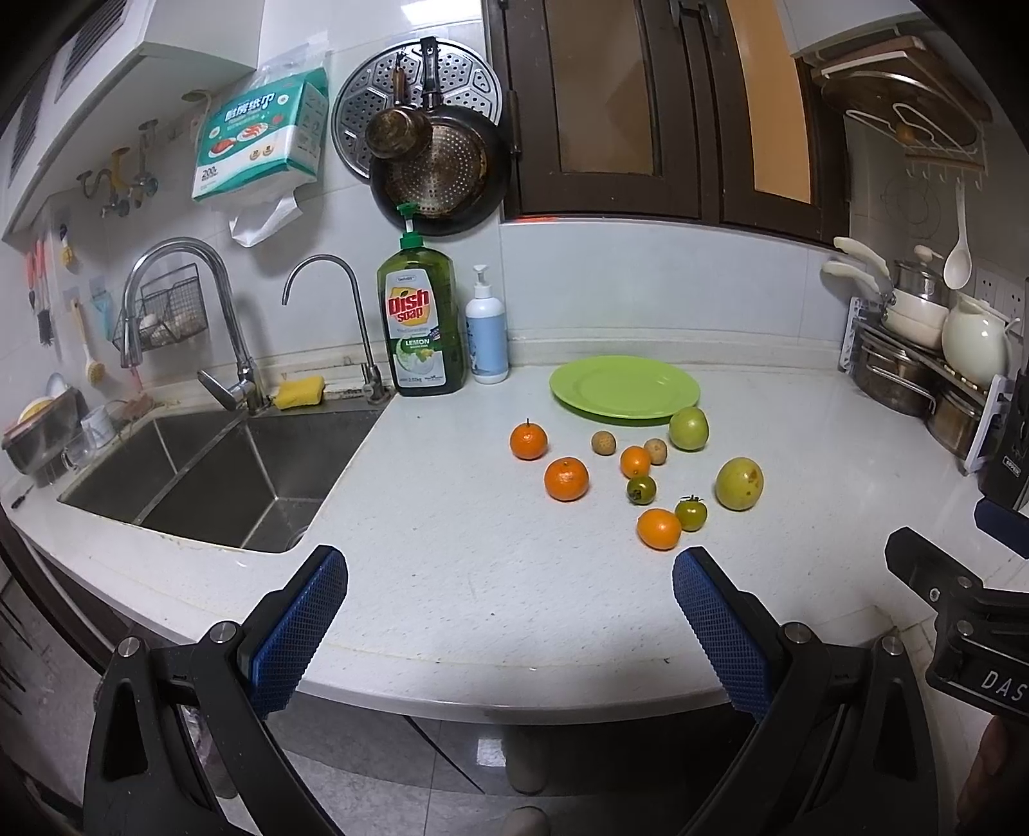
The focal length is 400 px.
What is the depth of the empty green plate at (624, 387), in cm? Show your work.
Physical size ≈ 21.8 cm
Opposite edges: (549, 381), (700, 398)
Size in pixels = √((700 − 549)² + (398 − 381)²) = 152 px
Distance = focal length × physical size ÷ size in pixels = 400 × 21.8 ÷ 152 = 57.4 cm
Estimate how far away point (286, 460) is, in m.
0.682
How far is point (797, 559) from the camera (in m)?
0.268
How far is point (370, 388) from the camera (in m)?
0.608
